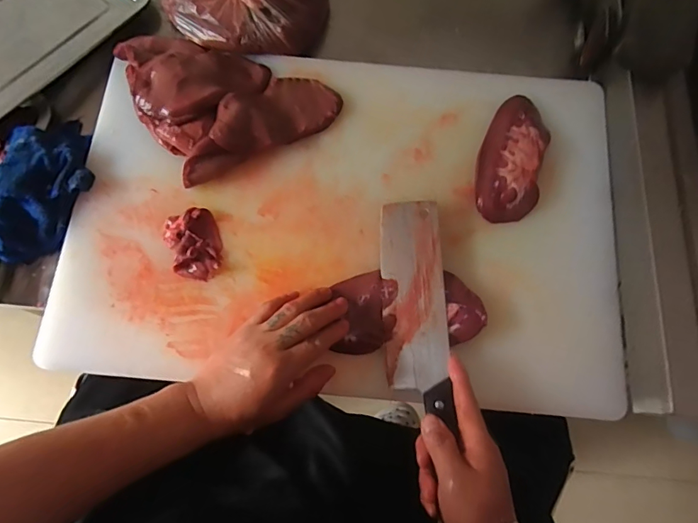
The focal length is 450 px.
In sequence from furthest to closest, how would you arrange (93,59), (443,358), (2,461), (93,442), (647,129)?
(93,59), (647,129), (443,358), (93,442), (2,461)

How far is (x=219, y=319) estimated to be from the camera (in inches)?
18.24

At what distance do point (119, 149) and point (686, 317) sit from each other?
24.32 inches

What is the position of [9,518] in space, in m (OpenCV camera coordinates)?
(-0.226, 0.171, 0.296)

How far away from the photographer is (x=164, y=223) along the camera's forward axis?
48.4 centimetres

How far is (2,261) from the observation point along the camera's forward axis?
1.538 feet

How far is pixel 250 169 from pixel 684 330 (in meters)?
0.468

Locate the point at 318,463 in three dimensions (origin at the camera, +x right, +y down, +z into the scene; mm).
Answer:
(-35, 228, 502)

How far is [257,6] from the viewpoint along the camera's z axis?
53.0cm

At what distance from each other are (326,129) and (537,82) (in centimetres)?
27.5

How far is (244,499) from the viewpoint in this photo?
457mm

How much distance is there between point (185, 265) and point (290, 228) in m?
0.117

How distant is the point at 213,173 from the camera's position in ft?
1.609

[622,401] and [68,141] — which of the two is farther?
[68,141]

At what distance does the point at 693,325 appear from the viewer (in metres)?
0.423

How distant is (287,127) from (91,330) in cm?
30.0

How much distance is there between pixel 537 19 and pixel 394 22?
0.196 metres

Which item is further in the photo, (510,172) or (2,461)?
(510,172)

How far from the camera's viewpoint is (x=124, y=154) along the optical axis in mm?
508

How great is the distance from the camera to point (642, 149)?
1.572 ft

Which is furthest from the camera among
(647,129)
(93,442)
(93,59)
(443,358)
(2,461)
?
(93,59)

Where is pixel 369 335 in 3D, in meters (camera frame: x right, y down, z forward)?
(0.021, 0.076, 0.456)

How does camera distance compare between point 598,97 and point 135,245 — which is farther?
point 598,97
